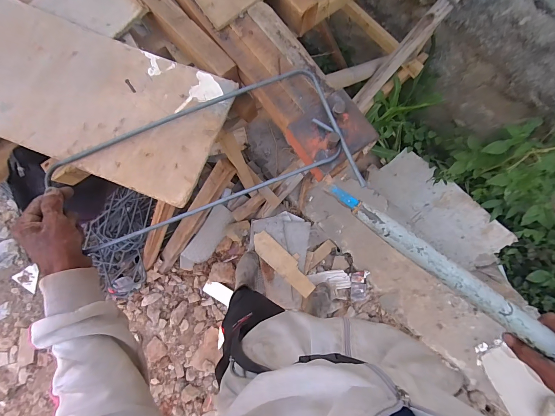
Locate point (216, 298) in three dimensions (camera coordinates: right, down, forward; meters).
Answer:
(-0.286, 0.426, 1.371)

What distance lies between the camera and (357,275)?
133.8 centimetres

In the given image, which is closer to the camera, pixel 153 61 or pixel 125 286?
pixel 153 61

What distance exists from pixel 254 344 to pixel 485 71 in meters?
1.544

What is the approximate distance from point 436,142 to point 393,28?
0.666 m

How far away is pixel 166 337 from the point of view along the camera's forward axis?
51.82 inches

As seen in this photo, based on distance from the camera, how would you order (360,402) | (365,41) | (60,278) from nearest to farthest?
(360,402)
(60,278)
(365,41)

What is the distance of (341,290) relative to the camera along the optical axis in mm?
1347

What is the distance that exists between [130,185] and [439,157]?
5.796 feet

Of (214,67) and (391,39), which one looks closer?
(214,67)

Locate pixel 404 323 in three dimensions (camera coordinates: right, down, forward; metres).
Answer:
(0.562, 0.514, 1.301)

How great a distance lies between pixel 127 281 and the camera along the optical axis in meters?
1.313

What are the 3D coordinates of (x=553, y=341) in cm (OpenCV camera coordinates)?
(31.9, 15.5, 33.9)

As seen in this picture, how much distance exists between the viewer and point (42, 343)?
1.094 feet

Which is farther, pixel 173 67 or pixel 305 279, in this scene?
pixel 305 279

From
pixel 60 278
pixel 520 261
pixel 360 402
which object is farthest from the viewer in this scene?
pixel 520 261

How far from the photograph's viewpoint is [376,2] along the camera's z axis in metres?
1.527

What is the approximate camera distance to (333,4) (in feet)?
1.828

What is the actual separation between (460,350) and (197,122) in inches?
56.77

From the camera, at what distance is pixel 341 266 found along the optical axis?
4.480 ft

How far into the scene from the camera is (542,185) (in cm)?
130.8

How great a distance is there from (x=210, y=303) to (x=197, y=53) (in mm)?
1170

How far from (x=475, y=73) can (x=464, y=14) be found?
270 mm
